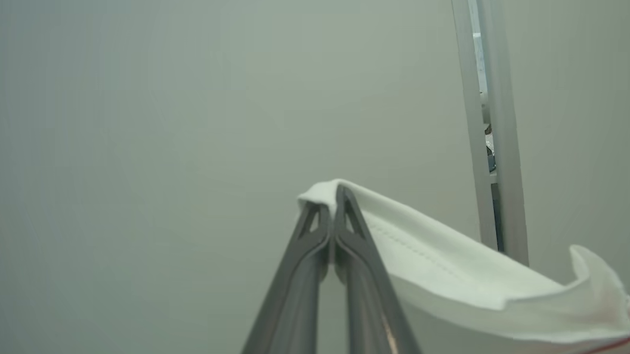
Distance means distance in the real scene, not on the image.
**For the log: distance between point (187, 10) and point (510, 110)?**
586mm

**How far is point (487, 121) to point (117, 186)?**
662mm

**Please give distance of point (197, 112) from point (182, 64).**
87mm

